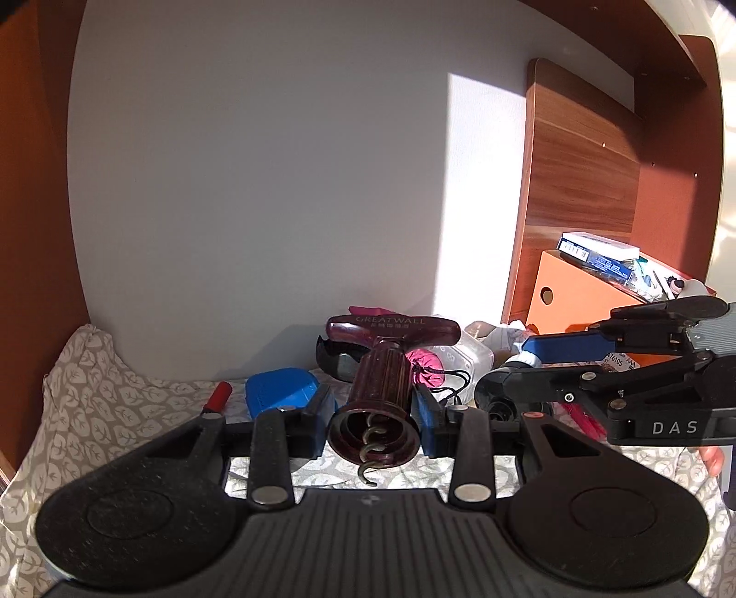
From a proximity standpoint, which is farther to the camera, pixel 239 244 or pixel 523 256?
pixel 523 256

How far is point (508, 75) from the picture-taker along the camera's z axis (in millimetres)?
312

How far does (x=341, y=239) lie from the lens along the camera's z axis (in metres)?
0.324

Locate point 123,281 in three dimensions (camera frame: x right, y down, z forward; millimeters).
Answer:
(-230, -26, 254)

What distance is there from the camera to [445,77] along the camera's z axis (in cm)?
29.1

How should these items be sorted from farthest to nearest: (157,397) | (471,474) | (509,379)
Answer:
(157,397) → (509,379) → (471,474)

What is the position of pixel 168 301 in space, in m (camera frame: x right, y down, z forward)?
(-0.192, -0.008, 0.280)

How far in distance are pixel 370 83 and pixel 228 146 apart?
14.3cm

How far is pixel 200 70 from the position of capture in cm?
21.2

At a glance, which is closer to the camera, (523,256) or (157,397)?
(157,397)

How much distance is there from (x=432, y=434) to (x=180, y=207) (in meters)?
0.275

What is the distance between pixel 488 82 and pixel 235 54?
268 mm

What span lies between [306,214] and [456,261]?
180 millimetres

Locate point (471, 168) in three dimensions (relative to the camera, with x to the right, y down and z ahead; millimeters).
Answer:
(109, -156, 344)

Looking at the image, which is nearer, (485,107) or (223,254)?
(223,254)

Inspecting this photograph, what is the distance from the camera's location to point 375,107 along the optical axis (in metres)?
0.283

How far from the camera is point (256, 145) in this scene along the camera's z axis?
26.0cm

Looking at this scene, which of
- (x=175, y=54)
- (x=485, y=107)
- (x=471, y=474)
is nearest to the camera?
(x=471, y=474)

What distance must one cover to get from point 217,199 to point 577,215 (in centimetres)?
46.2

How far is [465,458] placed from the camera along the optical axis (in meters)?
0.072

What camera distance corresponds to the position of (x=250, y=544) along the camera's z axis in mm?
45

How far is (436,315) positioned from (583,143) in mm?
328

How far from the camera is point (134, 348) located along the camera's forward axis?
0.918ft
